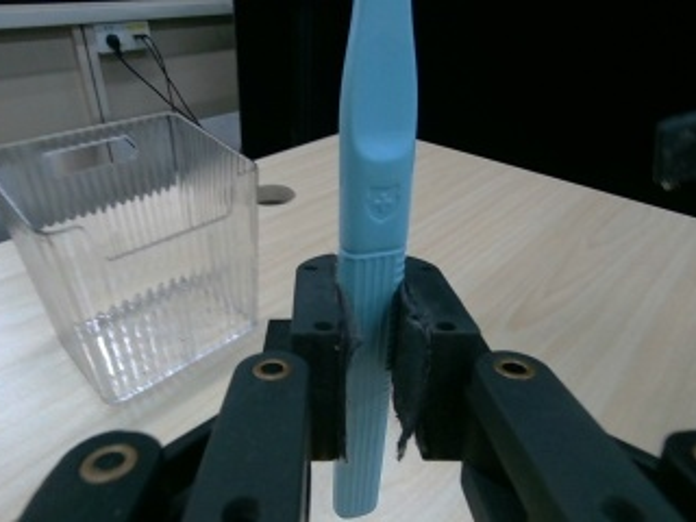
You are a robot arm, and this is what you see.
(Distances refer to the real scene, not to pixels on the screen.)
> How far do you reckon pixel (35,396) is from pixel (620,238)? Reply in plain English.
The Euclidean distance from pixel (35,396) to pixel (620,238) measures 44.5cm.
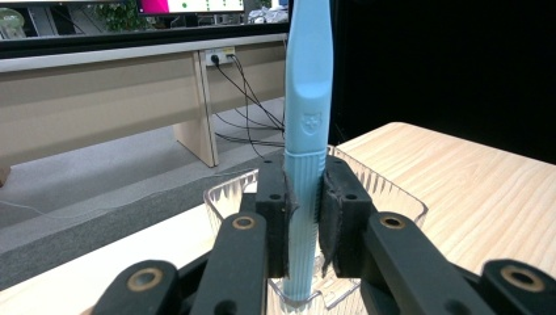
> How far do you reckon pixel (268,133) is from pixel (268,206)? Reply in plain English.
The Euclidean distance from pixel (268,133) to pixel (268,206) measures 206.8cm.
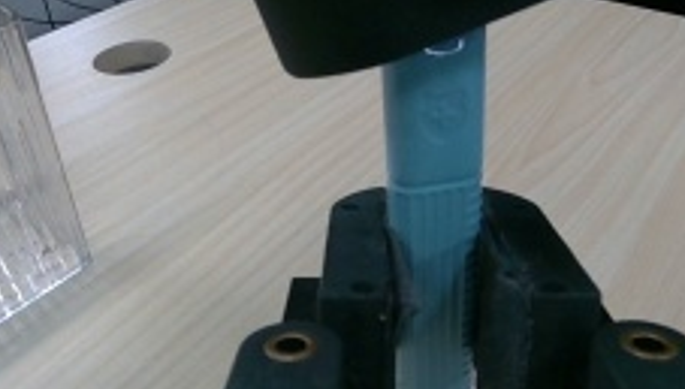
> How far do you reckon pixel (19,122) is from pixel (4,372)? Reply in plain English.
The Euclidean distance from pixel (19,122) to pixel (4,372) measures 8.7cm.
